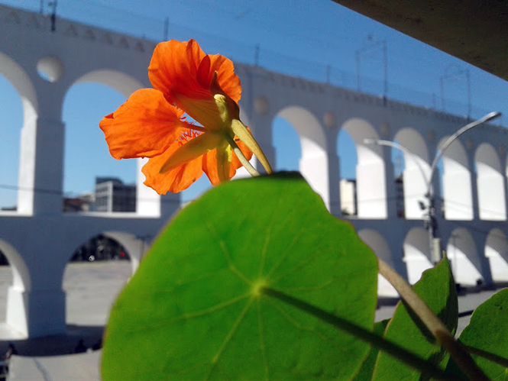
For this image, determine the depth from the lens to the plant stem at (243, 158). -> 21.0 cm
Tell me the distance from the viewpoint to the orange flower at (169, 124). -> 24.2 cm
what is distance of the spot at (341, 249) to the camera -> 16.5 cm
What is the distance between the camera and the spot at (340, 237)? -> 16.4 cm
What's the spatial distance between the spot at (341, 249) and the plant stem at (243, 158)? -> 5.7 cm
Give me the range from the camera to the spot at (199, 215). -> 15.2 cm
